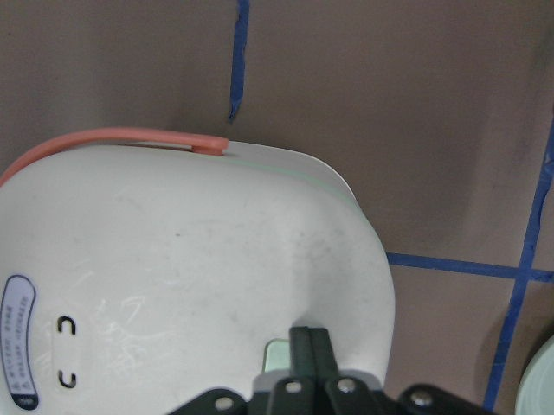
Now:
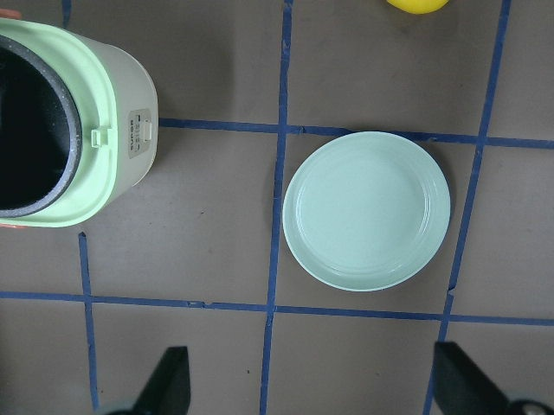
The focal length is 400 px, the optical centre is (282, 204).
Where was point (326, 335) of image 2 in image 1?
out of view
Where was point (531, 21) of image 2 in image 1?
out of view
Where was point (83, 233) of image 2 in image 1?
hidden
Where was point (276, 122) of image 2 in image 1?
[516, 264]
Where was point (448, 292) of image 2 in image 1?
out of view
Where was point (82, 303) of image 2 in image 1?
out of view
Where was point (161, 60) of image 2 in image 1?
[361, 172]
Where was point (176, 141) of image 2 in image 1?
hidden
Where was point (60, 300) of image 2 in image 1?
out of view
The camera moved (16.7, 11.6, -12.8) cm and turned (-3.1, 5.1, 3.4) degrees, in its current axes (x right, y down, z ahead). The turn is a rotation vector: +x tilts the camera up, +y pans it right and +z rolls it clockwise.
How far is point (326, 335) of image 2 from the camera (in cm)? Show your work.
In image 1: out of view, so can't triangulate
Depth by eye ~ 54.3 cm
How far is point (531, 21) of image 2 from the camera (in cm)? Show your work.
In image 1: out of view, so can't triangulate
Depth by eye ~ 43.2 cm
